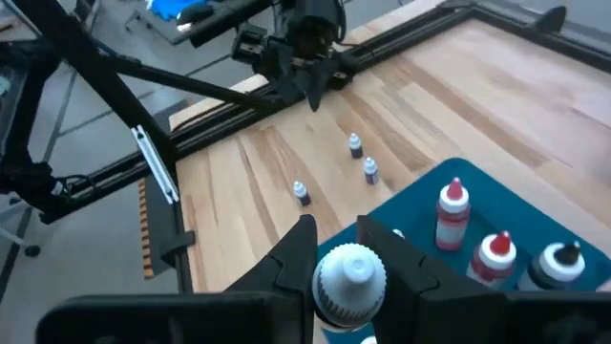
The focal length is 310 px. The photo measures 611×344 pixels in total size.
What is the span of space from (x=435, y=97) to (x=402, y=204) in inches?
10.68

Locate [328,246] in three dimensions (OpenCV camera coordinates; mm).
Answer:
(26, 83, 358)

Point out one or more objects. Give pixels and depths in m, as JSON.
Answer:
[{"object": "white-capped food coloring bottle", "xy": [350, 283], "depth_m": 0.067}]

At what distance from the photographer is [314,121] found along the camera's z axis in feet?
1.975

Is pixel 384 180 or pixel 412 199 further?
pixel 384 180

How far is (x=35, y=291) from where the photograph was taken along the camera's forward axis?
5.272 ft

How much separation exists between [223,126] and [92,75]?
0.781 ft

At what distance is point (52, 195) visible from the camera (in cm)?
59.0

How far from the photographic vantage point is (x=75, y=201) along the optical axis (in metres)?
0.614

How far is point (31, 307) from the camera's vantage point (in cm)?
155.1

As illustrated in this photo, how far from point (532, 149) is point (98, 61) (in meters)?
0.655

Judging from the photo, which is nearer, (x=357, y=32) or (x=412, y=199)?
(x=412, y=199)

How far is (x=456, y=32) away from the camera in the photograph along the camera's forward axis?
67.3 cm

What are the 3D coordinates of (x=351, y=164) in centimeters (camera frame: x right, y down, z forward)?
(7.5, -1.5, 50.9)

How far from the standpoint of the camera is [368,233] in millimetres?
90

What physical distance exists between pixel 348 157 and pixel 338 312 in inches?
18.08

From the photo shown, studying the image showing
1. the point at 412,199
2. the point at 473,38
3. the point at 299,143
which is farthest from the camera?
the point at 473,38

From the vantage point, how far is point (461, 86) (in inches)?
22.03
